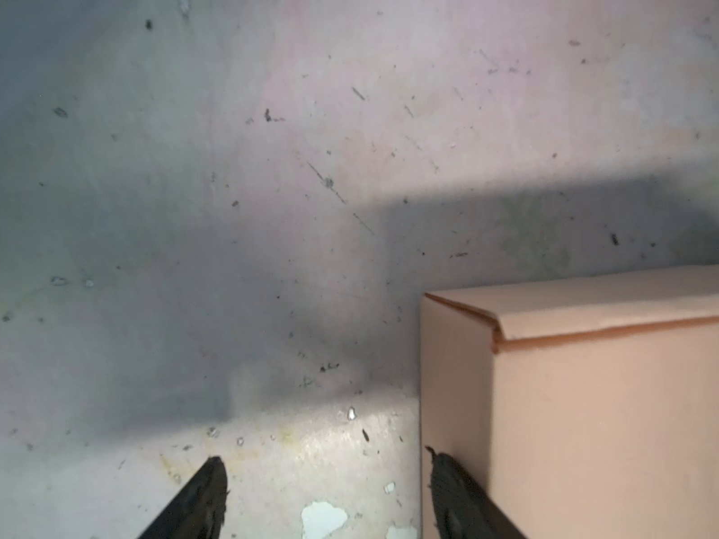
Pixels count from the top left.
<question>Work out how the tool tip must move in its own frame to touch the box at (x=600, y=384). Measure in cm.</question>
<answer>7.0 centimetres to the right, then 3.2 centimetres up, then 0.3 centimetres back</answer>
